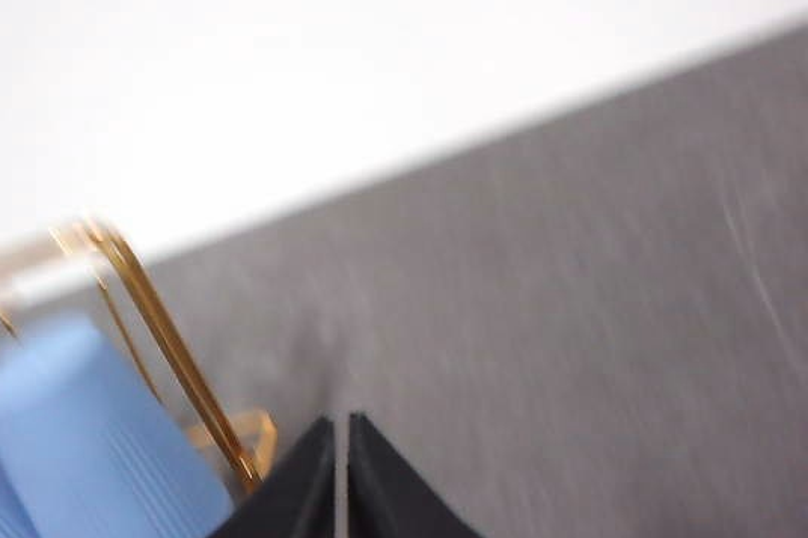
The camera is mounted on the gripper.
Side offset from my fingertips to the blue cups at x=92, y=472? Left by 4.0 inches.
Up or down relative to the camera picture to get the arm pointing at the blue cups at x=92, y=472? Down.
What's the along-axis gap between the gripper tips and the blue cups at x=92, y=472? 5.0 inches.
